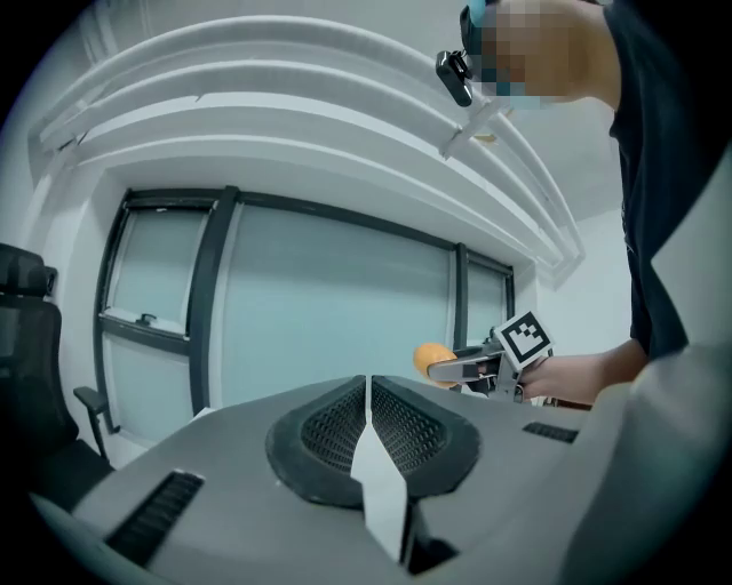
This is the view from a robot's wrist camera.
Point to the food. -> (432, 360)
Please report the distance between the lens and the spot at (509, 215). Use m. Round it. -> About 1.1 m.
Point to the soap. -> Not in the image.
